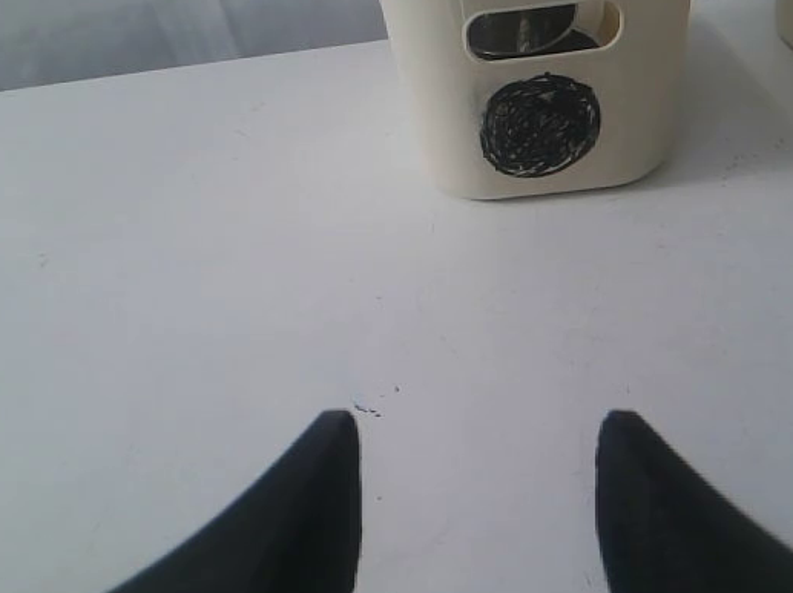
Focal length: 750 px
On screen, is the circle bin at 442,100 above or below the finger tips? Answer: Above
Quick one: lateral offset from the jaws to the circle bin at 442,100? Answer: Left by 0.015 m
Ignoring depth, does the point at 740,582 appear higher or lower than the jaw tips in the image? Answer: Lower
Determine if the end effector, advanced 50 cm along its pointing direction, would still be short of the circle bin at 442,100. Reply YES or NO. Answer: NO
